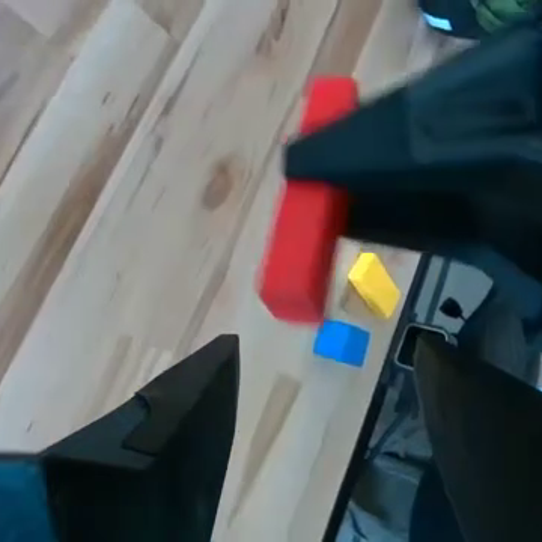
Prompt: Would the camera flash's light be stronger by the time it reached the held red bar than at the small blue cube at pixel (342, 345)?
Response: yes

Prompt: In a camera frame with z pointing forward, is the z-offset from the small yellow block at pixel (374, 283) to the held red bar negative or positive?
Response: negative

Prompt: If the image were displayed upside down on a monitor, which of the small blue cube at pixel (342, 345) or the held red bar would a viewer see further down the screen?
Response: the held red bar

